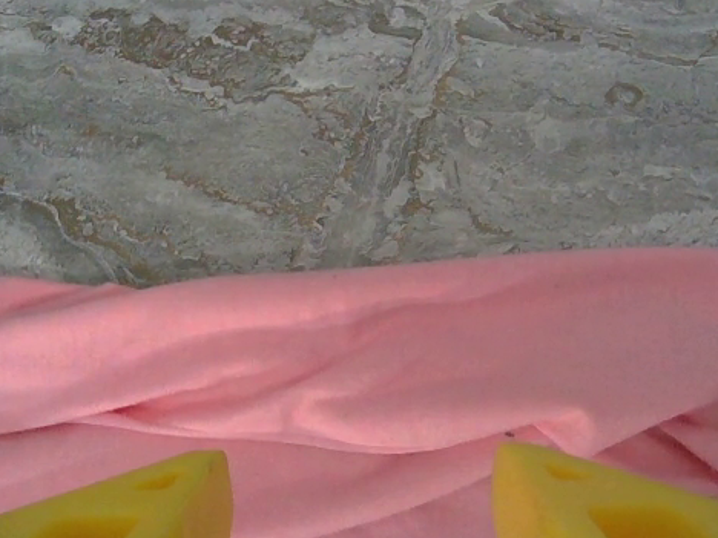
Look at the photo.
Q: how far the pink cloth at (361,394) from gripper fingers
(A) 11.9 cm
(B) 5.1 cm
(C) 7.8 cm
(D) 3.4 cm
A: A
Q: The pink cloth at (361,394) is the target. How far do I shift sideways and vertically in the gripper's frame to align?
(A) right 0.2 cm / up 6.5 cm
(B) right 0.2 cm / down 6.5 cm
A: B
